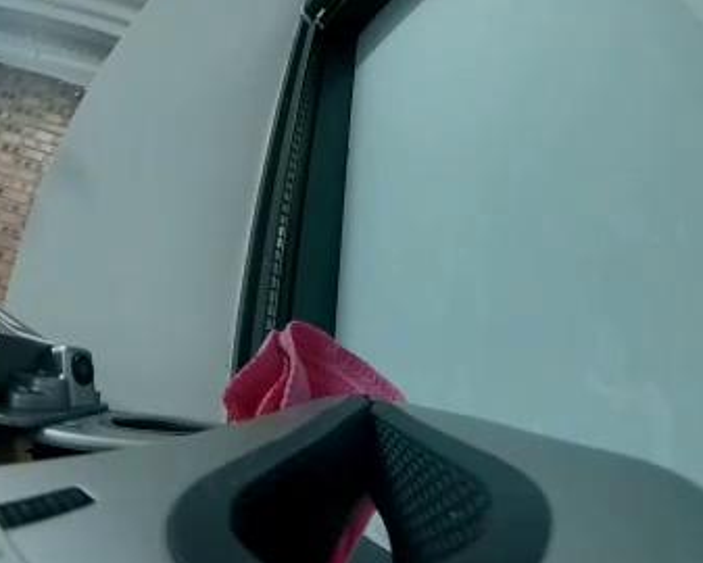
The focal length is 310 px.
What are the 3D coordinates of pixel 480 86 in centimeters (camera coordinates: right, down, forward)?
(11.8, -17.7, 24.0)

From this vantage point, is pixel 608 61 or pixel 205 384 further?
pixel 205 384

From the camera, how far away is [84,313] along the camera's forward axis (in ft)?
0.975

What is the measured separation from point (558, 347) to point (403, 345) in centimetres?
13.6

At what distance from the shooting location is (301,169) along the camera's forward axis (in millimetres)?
388

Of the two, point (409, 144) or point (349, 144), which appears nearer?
point (409, 144)

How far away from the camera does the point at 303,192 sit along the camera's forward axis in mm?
386

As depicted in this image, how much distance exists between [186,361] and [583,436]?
0.383 metres

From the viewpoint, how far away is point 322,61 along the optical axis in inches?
16.92

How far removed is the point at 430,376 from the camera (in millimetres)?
246

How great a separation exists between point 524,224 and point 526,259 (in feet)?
0.083

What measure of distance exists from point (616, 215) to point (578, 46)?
13.7 centimetres

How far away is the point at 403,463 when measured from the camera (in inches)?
3.45

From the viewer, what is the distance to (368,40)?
446mm

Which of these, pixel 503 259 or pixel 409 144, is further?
pixel 409 144

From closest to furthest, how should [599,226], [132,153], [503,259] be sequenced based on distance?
1. [599,226]
2. [503,259]
3. [132,153]

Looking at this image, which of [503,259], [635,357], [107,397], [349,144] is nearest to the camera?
[635,357]

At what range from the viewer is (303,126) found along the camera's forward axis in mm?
397

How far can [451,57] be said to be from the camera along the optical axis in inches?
10.87

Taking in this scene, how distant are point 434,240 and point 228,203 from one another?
11.28 inches

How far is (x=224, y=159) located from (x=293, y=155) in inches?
4.25

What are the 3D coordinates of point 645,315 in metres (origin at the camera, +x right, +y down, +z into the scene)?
(0.151, 0.023, 0.126)

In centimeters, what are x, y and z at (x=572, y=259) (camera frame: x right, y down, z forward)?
(13.3, -1.0, 16.5)
